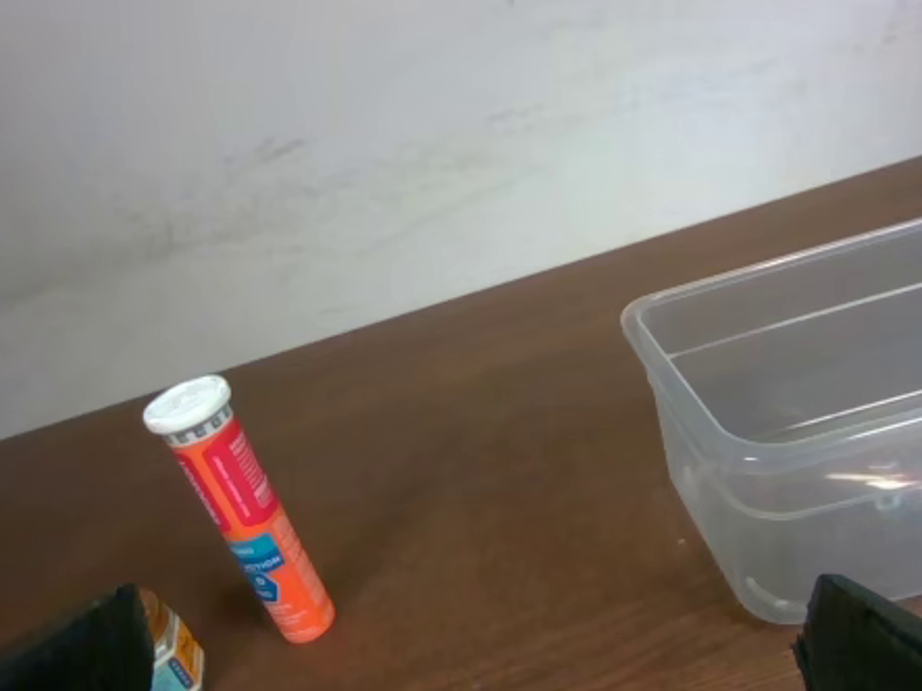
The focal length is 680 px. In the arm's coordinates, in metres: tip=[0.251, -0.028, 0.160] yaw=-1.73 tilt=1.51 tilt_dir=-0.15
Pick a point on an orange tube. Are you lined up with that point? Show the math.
Orange tube: pixel (242, 510)
Where the gripper would land, going straight down: below the picture
Offset right in the picture ≈ -0.122 m
Offset up in the picture ≈ 0.150 m
Picture right, in the arm's axes = (cos(yaw), sin(yaw)) = (cos(-1.73), sin(-1.73)) = (-0.159, -0.987)
Picture up, in the arm's axes = (-sin(yaw), cos(yaw)) = (0.987, -0.159)
Move = offset right · picture right + offset up · picture up = -0.122 · (-0.159, -0.987) + 0.150 · (0.987, -0.159) = (0.167, 0.097) m
Target = tip + move = (0.251, -0.028) + (0.167, 0.097) = (0.418, 0.069) m
Length of the move = √(0.167² + 0.097²) = 0.193 m
Lined up (within 0.02 m)? 0.193 ≥ 0.02, so no
